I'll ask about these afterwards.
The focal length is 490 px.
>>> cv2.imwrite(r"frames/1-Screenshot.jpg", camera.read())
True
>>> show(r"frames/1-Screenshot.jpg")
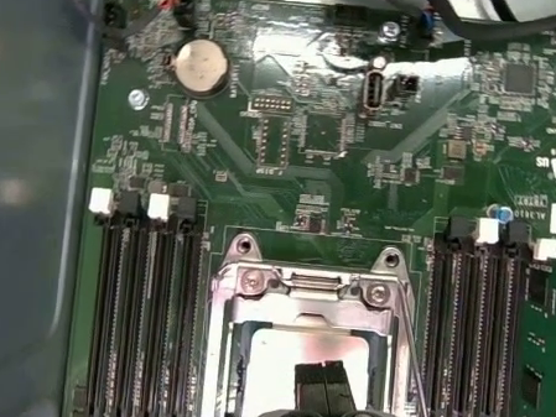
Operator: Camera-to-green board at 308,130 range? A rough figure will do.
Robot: 0.19 m.
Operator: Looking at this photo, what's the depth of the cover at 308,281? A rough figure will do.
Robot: 0.18 m.
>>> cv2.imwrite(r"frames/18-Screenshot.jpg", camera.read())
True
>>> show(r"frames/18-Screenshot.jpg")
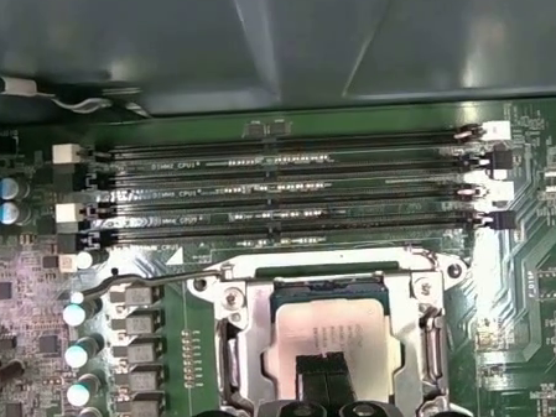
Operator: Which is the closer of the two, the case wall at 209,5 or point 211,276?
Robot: The case wall at 209,5.
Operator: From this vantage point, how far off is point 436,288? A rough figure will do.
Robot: 0.18 m.
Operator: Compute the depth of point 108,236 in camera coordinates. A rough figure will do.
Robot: 0.18 m.
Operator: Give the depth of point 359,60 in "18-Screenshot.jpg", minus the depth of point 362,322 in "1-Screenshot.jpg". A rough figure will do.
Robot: -0.05 m.
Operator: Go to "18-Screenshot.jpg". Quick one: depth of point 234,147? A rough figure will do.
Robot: 0.18 m.
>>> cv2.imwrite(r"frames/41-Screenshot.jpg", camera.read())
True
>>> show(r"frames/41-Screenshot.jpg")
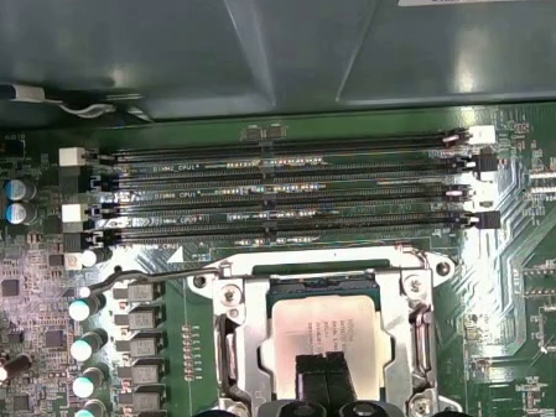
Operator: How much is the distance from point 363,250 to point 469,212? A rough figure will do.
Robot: 0.04 m.
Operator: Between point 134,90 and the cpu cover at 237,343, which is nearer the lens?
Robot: Point 134,90.
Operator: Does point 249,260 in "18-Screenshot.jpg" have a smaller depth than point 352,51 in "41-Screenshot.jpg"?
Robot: No.
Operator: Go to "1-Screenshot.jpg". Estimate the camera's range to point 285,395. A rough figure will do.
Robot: 0.18 m.
